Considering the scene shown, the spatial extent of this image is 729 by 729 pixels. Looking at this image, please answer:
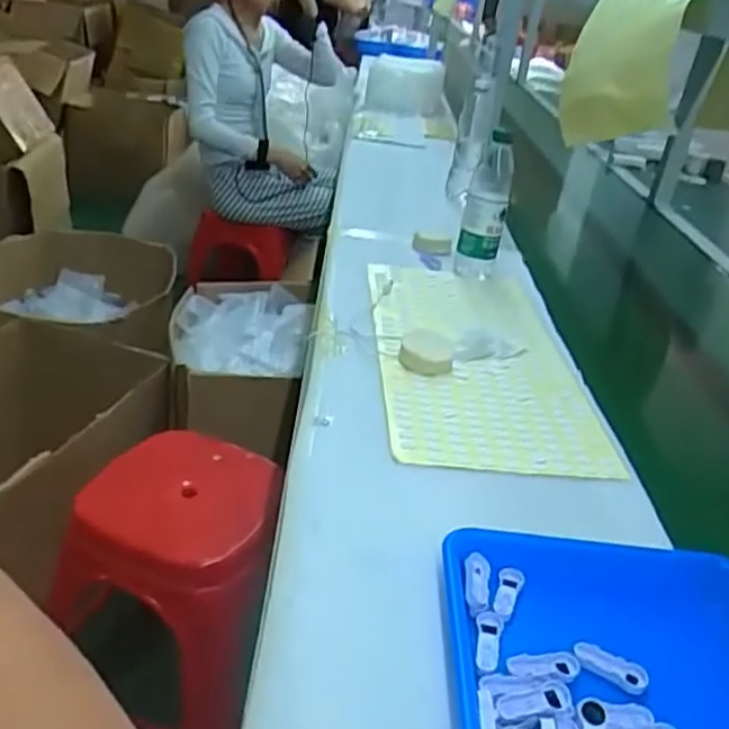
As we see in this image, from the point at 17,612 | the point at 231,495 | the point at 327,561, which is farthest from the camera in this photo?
the point at 231,495

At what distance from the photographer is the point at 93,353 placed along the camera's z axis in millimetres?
1470

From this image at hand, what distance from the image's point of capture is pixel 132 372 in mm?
1450

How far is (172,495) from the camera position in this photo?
1.122 m

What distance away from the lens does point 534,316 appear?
103.9cm

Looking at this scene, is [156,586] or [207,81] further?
[207,81]

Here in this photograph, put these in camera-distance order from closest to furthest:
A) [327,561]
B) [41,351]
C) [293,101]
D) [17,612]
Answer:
[17,612] → [327,561] → [41,351] → [293,101]

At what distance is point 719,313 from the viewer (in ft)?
6.666

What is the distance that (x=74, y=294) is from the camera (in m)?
2.101

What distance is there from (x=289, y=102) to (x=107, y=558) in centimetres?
217.0

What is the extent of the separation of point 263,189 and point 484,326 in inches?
57.79

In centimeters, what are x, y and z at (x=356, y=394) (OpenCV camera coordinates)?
(-0.9, 3.3, 81.5)

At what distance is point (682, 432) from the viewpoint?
2.136 meters

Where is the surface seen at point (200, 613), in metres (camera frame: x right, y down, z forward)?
(-0.224, 0.341, 1.013)

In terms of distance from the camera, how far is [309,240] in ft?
7.900

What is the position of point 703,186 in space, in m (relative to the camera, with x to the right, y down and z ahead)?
(1.000, -0.526, 2.183)

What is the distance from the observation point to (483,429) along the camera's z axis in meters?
0.801

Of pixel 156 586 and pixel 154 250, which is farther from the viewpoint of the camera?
pixel 154 250

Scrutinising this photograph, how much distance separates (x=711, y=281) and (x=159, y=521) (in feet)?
5.340

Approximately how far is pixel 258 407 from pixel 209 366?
23.8 cm

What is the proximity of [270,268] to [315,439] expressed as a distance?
5.508ft

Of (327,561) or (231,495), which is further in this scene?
(231,495)

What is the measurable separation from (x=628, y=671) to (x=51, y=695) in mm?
393
